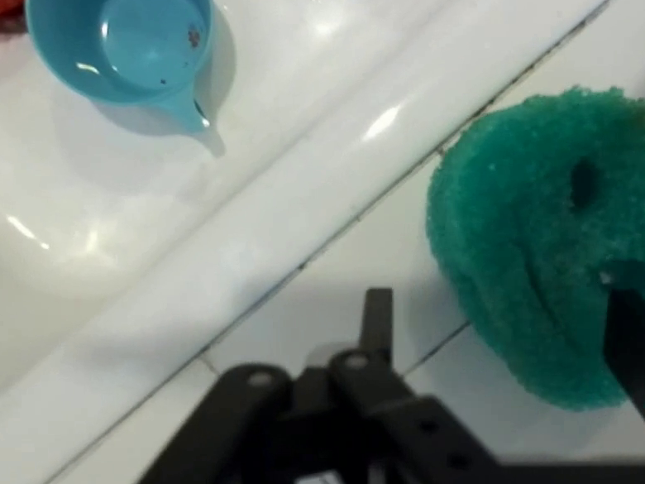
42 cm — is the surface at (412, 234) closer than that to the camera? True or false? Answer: true
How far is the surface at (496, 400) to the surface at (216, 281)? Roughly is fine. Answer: 11 cm
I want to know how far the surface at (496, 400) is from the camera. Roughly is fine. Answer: 22 cm
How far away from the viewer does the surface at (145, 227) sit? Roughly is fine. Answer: 41 cm
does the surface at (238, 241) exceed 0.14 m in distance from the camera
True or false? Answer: true
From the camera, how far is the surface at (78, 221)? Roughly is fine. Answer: 42 cm
